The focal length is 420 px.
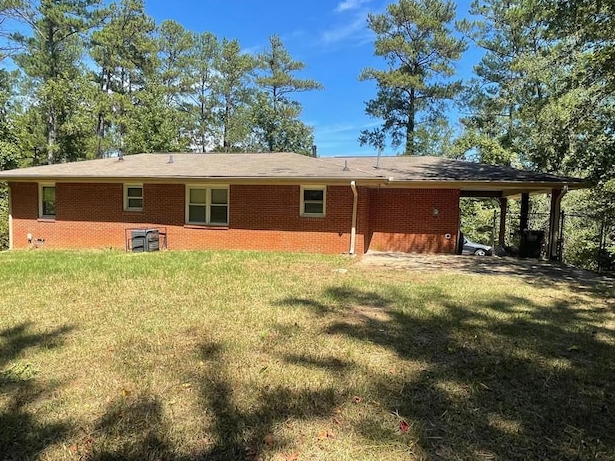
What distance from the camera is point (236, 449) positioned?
98.9 inches

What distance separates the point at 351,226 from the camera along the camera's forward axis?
11.7 meters

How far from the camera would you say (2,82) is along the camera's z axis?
964 inches

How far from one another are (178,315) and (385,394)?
2.90 m

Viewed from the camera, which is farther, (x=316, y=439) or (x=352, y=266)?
(x=352, y=266)

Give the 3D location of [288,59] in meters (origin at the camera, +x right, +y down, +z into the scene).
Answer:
(-1.42, -12.78, 31.14)

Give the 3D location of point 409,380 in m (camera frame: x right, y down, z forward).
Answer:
(0.85, 1.25, 3.47)

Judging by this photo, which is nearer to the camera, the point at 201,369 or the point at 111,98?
the point at 201,369

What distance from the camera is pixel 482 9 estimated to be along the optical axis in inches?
981

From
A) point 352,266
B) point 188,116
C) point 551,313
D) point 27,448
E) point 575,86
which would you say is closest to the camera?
point 27,448

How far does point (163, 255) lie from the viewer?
10.6 metres

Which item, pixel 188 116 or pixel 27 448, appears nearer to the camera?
pixel 27 448

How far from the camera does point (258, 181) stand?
472 inches

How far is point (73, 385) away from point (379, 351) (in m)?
2.65

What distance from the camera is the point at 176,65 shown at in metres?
30.9

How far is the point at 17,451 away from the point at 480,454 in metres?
2.73

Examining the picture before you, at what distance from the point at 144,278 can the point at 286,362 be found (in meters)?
4.46

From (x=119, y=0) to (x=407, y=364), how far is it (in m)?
31.0

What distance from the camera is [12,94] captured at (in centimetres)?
2381

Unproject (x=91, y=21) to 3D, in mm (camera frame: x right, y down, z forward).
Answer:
(-13300, -12868, 25626)

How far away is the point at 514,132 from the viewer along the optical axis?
2271 cm

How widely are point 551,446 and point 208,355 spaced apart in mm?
2753

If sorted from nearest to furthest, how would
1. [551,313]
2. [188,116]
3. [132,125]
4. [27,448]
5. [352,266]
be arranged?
[27,448], [551,313], [352,266], [132,125], [188,116]
